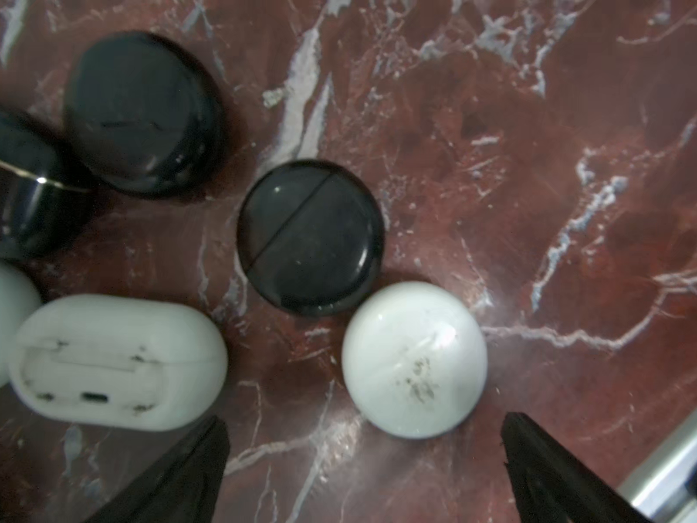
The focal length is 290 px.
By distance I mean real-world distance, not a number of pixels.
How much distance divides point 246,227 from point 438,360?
2.91 inches

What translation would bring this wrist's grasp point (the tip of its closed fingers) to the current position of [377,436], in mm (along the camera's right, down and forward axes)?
(6, 16, 22)

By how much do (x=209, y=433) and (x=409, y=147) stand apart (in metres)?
0.110

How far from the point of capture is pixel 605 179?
0.105 m

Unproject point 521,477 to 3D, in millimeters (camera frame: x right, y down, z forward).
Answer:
(51, 60, 84)

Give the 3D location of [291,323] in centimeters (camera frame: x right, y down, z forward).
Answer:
(-2.2, 2.2, 11.6)

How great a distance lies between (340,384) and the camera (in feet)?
0.383

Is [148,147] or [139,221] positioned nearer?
[148,147]

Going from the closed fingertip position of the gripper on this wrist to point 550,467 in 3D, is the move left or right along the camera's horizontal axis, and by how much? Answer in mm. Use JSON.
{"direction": "right", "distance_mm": 44}

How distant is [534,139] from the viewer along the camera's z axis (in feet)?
0.347

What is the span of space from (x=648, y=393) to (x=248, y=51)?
19.7 centimetres

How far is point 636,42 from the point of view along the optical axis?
0.101m

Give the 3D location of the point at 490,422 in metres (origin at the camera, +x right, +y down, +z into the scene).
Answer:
(0.057, 0.060, 0.114)

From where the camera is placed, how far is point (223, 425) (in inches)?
3.81

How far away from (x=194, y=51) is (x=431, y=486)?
18.2 cm

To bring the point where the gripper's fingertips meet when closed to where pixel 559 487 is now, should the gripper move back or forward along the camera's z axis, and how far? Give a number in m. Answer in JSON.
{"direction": "back", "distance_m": 0.029}

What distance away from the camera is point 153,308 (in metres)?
0.103

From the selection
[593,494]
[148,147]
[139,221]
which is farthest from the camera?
[139,221]

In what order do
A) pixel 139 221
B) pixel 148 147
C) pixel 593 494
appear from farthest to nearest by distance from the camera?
pixel 139 221
pixel 148 147
pixel 593 494

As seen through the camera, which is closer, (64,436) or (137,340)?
(137,340)

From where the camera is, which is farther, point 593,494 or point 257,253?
point 257,253

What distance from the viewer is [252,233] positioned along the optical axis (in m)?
0.096

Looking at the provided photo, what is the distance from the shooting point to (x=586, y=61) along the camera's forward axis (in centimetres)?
10.3

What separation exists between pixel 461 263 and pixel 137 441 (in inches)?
5.71

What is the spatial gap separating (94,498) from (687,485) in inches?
9.37

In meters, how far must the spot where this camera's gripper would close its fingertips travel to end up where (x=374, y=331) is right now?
0.029

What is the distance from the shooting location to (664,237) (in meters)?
0.105
